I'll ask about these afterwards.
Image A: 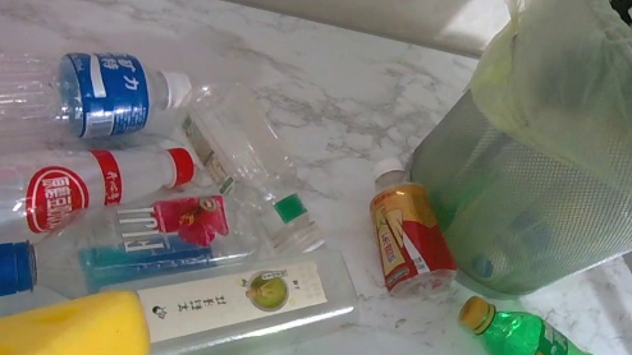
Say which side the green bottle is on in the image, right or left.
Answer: right
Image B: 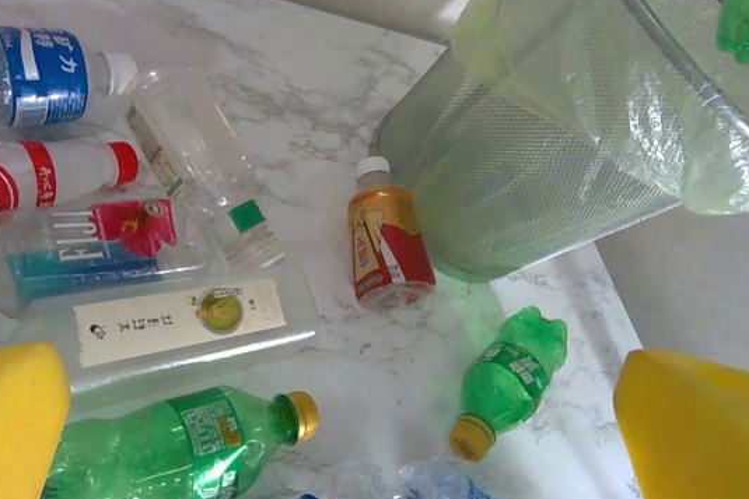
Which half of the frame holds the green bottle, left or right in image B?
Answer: left
